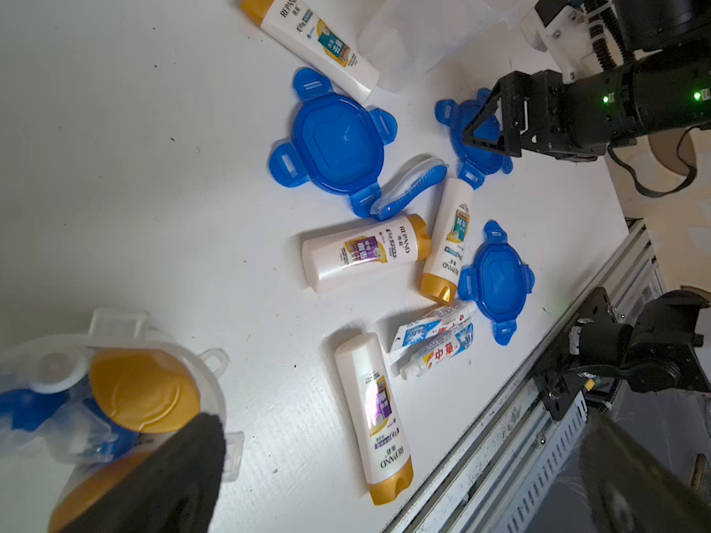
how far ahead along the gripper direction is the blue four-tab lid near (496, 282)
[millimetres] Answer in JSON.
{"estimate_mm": 276}

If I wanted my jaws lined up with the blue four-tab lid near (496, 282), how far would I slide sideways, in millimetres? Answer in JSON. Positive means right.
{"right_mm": 106}

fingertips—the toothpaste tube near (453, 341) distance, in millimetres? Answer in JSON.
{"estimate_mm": 264}

